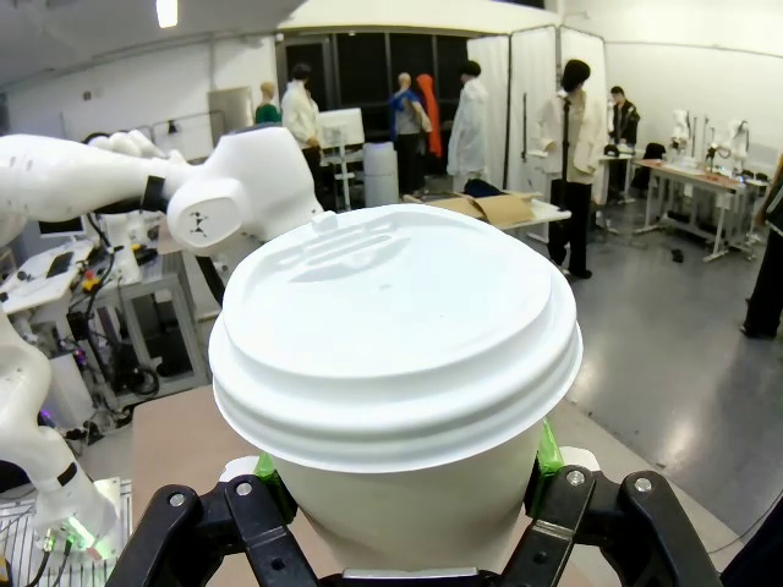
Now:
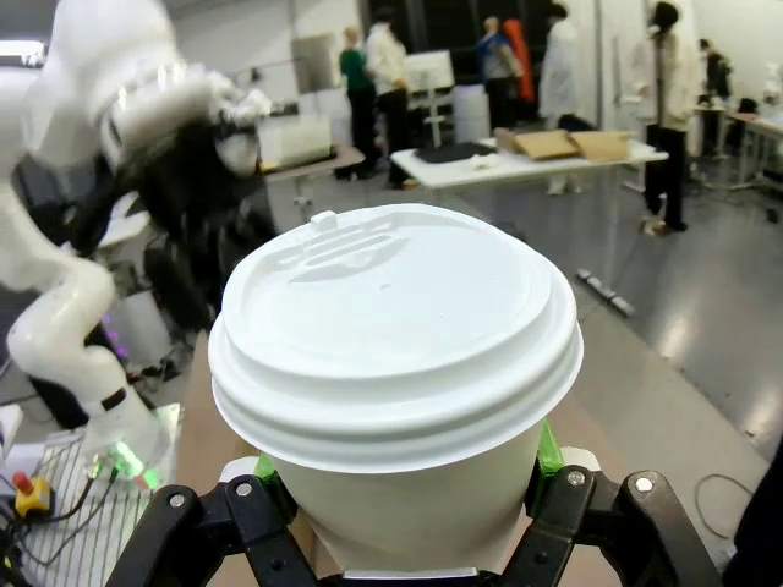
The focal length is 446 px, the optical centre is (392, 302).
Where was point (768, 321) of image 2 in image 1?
[676, 358]
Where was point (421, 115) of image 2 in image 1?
[332, 172]
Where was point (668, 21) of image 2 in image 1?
[578, 79]
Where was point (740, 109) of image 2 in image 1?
[647, 155]
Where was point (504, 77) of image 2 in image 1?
[414, 133]
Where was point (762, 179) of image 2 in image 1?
[667, 220]
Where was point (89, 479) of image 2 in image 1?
[46, 553]
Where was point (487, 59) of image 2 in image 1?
[398, 114]
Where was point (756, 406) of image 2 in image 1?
[666, 439]
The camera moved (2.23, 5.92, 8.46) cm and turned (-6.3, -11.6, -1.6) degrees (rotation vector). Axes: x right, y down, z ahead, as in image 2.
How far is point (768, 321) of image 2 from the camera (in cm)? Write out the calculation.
Same point in image 1: (676, 358)
Lens distortion: too large to triangulate
Depth: about 192.6 cm
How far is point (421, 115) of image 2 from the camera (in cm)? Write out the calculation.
Same point in image 1: (332, 172)
Lens distortion: too large to triangulate
Depth: about 473.5 cm
